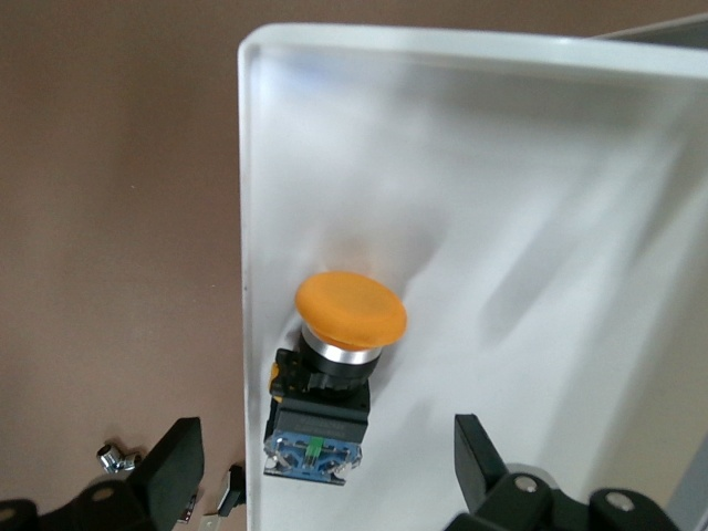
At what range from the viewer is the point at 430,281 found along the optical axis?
147mm

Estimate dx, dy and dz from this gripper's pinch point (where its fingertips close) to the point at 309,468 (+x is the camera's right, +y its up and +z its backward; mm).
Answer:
(-8, -20, -5)

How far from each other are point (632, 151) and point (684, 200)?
2.7 cm

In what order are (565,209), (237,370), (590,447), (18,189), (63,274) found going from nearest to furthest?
(565,209), (590,447), (18,189), (63,274), (237,370)

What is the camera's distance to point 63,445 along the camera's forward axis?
1.616 ft

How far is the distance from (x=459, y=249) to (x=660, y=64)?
71mm

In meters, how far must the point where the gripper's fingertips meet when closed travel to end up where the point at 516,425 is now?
0.08

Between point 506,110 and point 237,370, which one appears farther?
point 237,370

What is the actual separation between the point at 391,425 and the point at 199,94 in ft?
0.95

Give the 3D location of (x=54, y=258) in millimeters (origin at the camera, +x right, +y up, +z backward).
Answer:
(-277, 8, -389)

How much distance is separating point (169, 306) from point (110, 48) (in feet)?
0.74

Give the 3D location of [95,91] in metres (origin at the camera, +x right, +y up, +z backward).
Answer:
(-0.202, 0.137, -0.329)

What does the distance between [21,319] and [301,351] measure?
0.41 m

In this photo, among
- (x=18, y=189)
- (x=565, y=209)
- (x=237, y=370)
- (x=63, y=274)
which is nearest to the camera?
(x=565, y=209)

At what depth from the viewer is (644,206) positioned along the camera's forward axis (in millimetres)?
138

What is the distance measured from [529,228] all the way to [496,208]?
0.01 meters

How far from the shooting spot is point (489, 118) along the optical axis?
0.12 m

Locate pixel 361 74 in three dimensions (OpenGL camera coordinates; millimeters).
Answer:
(1, 51, -114)

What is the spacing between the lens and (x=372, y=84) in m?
0.12

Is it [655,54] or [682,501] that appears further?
[682,501]

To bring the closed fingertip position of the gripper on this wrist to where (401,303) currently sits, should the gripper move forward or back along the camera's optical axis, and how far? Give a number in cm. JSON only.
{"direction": "back", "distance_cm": 2.1}

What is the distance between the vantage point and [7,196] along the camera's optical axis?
0.36m

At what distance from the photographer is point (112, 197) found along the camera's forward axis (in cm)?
36.7

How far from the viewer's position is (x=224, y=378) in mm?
461

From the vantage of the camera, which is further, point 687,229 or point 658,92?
point 687,229

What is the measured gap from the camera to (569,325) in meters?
0.16

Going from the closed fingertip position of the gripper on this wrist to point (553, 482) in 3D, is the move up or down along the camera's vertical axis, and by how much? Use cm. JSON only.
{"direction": "down", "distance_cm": 3.6}
